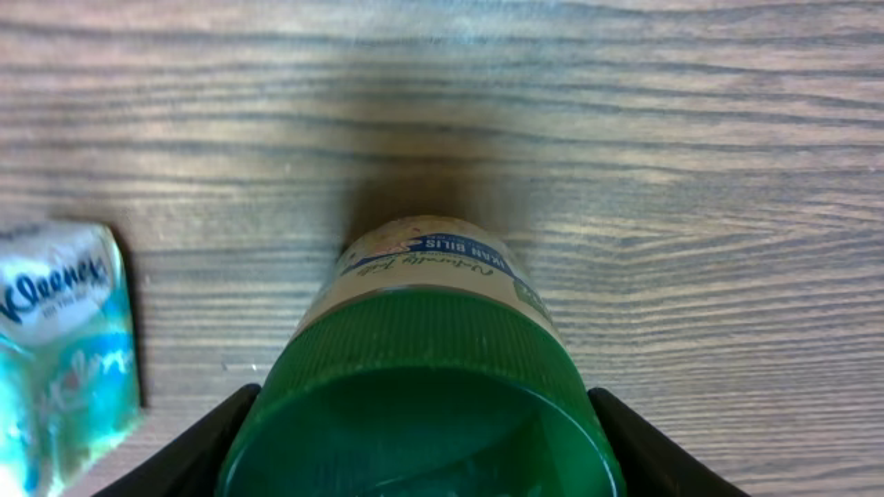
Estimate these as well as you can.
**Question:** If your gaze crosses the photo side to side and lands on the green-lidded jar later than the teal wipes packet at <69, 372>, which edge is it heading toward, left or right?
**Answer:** right

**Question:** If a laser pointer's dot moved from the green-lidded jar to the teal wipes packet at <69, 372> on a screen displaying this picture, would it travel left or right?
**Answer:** left

